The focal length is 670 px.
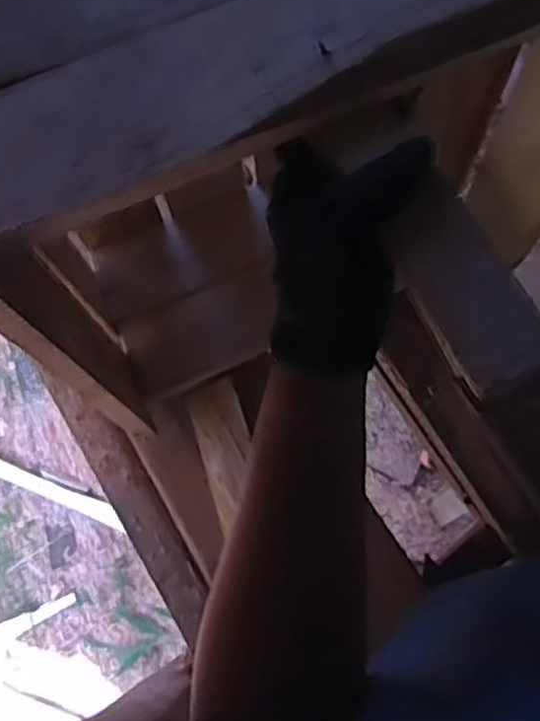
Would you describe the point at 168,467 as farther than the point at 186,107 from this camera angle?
Yes

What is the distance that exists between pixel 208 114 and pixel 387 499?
1.094 m

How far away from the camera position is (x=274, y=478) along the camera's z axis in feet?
1.361

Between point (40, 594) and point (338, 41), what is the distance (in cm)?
174.4

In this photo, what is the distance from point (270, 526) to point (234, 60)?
272mm

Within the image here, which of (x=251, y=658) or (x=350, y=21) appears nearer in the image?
(x=350, y=21)

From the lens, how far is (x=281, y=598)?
0.417 metres

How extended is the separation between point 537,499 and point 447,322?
0.377 meters

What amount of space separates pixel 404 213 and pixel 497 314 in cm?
6.9

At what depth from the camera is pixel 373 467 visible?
1332 mm

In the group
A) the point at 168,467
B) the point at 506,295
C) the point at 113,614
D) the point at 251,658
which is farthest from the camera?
the point at 113,614

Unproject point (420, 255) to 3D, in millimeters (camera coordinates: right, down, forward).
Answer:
(79, -55, 346)

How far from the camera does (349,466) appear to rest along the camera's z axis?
42.6 cm

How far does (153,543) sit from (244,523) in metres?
0.313

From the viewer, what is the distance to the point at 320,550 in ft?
1.388

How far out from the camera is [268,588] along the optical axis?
1.367 feet

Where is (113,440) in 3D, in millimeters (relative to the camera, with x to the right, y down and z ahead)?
(-162, 79, 724)

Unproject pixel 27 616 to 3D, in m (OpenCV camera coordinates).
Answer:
(-0.596, 0.614, 1.787)

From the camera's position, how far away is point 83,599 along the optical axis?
1755mm

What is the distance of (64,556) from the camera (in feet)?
5.835

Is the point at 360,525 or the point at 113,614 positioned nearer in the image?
the point at 360,525

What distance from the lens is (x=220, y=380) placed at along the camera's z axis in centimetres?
70.0

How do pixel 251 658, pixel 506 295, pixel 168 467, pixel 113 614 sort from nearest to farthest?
pixel 506 295 → pixel 251 658 → pixel 168 467 → pixel 113 614
